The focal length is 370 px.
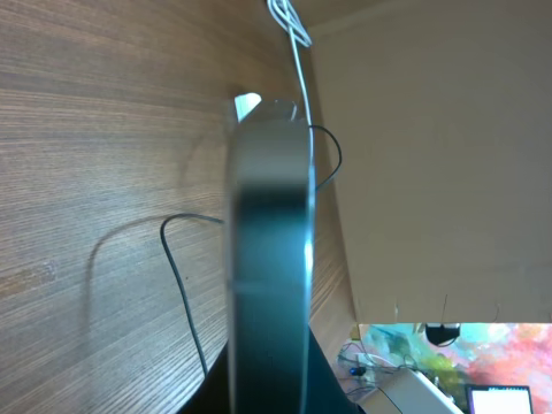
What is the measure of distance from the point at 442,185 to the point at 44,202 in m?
0.796

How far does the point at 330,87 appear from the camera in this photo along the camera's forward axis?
3.055ft

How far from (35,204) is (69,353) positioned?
0.128m

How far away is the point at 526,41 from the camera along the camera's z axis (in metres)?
0.753

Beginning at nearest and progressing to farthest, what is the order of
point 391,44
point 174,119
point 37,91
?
point 37,91 < point 174,119 < point 391,44

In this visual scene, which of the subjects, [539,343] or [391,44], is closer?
[391,44]

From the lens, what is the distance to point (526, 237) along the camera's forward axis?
0.802 metres

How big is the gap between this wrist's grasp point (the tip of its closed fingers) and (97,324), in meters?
0.298

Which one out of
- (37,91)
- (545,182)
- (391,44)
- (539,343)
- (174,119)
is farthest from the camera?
(539,343)

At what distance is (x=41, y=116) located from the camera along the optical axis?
12.42 inches

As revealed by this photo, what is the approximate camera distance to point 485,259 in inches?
33.14

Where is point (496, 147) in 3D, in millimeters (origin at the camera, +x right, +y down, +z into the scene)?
(474, -128, 800)

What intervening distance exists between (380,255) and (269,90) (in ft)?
1.633

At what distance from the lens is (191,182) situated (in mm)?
476

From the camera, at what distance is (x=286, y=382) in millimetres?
64

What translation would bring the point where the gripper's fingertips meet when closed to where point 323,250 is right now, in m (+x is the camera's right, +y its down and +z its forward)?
(0.109, 0.063, 0.747)

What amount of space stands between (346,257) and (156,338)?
2.165ft

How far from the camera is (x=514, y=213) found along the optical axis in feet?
2.638

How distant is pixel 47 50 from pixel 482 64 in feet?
2.647

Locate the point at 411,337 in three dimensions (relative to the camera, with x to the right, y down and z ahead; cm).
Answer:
(78.6, 76.0, 216.4)

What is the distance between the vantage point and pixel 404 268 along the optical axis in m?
0.920

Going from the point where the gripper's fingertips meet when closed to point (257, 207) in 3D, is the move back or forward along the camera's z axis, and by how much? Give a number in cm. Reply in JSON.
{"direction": "back", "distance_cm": 4.0}

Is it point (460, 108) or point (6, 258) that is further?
point (460, 108)

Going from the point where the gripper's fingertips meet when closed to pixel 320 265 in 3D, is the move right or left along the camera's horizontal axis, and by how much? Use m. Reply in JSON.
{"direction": "right", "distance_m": 0.097}

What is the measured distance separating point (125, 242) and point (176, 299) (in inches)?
3.77

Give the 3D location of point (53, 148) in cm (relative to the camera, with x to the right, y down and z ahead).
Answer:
(-19.3, -5.0, 32.1)

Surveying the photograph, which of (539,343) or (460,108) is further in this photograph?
(539,343)
